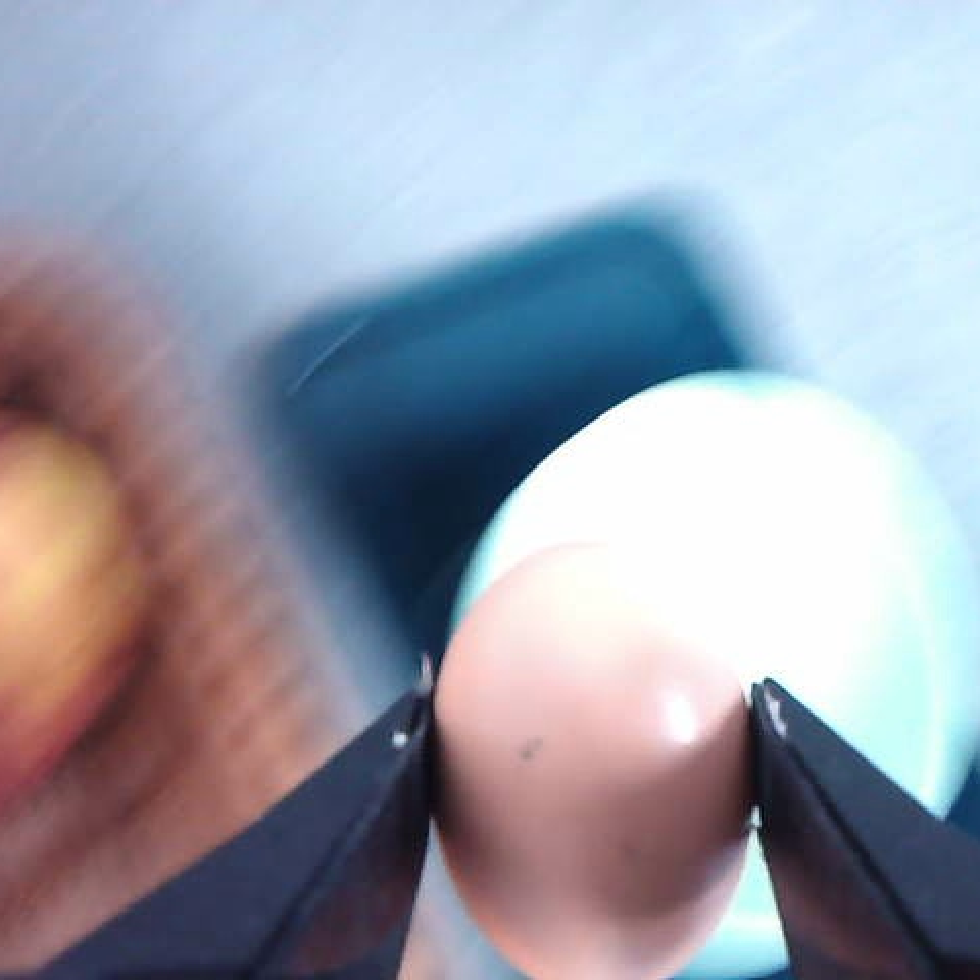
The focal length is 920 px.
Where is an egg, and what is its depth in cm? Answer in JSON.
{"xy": [597, 795], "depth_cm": 10.7}
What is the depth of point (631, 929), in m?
0.109
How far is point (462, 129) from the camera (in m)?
0.331
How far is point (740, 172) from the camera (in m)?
0.367
